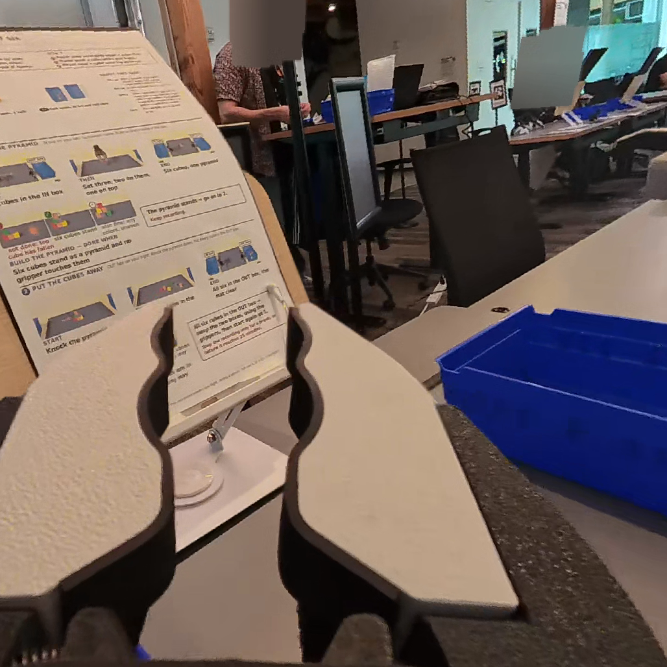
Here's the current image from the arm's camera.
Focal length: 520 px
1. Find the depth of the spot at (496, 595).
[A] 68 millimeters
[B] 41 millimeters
A
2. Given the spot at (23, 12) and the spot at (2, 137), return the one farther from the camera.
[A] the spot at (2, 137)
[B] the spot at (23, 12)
B
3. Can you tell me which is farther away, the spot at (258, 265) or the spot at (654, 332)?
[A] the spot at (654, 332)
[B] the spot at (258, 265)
A
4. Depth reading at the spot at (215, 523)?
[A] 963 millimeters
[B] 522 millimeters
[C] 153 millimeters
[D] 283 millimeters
B
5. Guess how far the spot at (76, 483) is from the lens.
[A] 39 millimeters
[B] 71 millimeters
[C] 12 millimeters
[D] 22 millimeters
B
